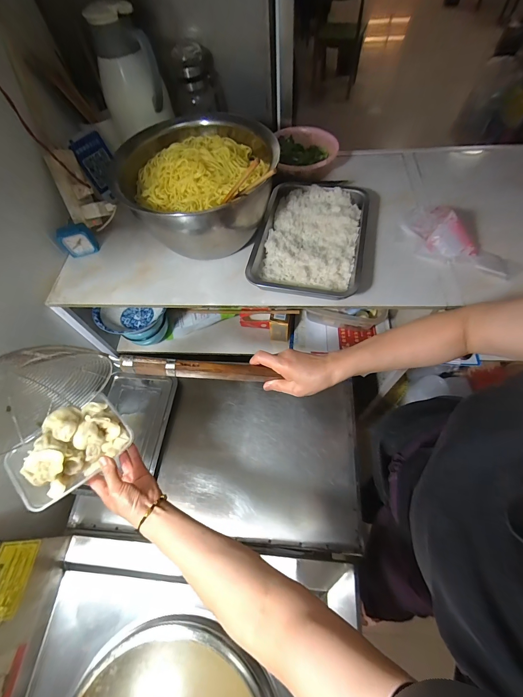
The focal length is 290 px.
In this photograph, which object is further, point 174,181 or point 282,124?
point 282,124

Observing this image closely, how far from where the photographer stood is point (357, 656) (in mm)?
223

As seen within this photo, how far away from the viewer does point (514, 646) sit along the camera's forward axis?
0.534ft

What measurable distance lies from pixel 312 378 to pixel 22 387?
41.2 centimetres

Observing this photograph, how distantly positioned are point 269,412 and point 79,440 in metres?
0.404

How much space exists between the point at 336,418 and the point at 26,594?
63.9 cm

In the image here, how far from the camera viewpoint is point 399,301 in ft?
1.796

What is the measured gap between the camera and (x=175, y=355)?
2.605ft

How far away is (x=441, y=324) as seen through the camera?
0.409 metres

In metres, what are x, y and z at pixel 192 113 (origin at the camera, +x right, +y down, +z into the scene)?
(-0.161, -0.549, 0.685)

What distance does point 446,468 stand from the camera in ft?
0.881

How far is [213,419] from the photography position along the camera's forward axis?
72.6 centimetres

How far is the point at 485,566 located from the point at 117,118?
927 mm

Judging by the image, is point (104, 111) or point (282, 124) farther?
point (282, 124)

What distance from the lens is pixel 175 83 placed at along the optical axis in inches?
25.02

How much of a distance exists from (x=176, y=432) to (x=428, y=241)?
686 millimetres

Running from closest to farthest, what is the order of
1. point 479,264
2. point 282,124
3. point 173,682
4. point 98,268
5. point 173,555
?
point 173,555, point 173,682, point 479,264, point 98,268, point 282,124

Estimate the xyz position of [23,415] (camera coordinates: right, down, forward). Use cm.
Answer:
(-34.6, 9.7, 42.8)

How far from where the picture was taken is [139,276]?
622mm

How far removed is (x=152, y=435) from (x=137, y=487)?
0.259 m

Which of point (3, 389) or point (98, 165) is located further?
point (98, 165)

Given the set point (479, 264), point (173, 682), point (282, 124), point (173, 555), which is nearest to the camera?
point (173, 555)

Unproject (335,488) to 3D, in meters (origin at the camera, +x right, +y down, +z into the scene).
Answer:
(0.161, 0.304, 0.637)
